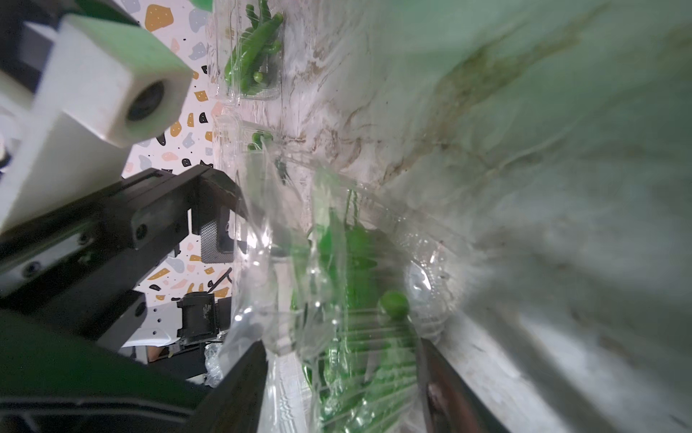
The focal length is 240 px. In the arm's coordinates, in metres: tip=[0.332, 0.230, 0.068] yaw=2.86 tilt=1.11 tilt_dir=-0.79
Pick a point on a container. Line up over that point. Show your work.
Container: at (231, 83)
Where the gripper would land: (342, 353)
Offset right in the image ≈ -0.288 m
Offset up in the image ≈ 0.216 m
Image right, in the arm's axes = (cos(yaw), sin(yaw)) = (cos(2.86), sin(2.86)) = (-0.961, 0.278)
Image up, in the arm's axes = (-sin(yaw), cos(yaw)) = (-0.278, -0.961)
Move = offset right × image right + offset up × image up = -0.288 × (-0.961, 0.278) + 0.216 × (-0.278, -0.961) = (0.217, -0.288) m
Target = tip + move = (0.332, 0.230) + (0.217, -0.288) = (0.549, -0.058) m
Distance to move = √(0.217² + (-0.288)²) = 0.361 m
Lined up before the move (within 0.02 m)? 0.361 ≥ 0.02, so no
